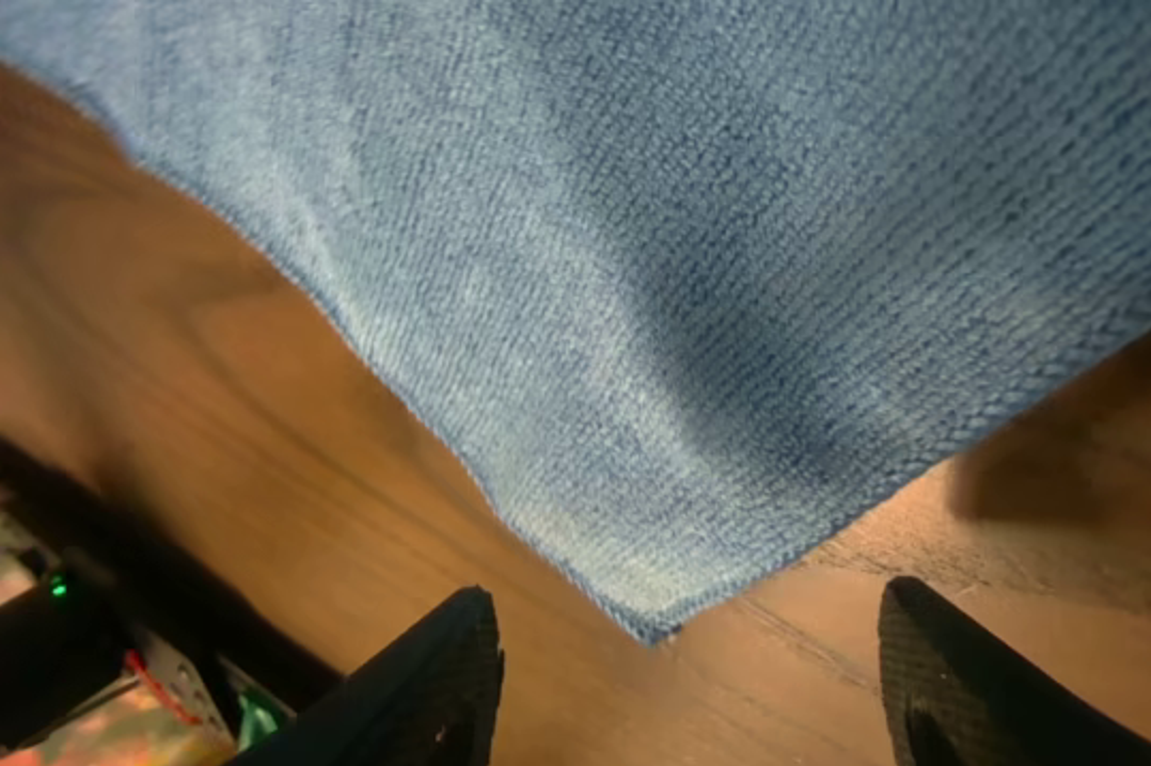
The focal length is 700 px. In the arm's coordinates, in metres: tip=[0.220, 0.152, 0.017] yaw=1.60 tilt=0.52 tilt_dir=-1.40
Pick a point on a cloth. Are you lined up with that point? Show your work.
Cloth: at (716, 242)
Going straight down, the gripper lands at: (755, 520)
Gap right in the picture ≈ -0.009 m
Gap up in the picture ≈ 0.046 m
Picture right, in the arm's axes = (cos(yaw), sin(yaw)) = (cos(1.60), sin(1.60)) = (-0.029, 1.000)
Picture up, in the arm's axes = (-sin(yaw), cos(yaw)) = (-1.000, -0.029)
Move = gap right × picture right + gap up × picture up = -0.009 × (-0.029, 1.000) + 0.046 × (-1.000, -0.029) = (-0.046, -0.010) m
Target = tip + move = (0.220, 0.152) + (-0.046, -0.010) = (0.174, 0.142) m
Distance to move = √((-0.046)² + (-0.010)²) = 0.047 m
Lined up (within 0.02 m)? 0.047 ≥ 0.02, so no
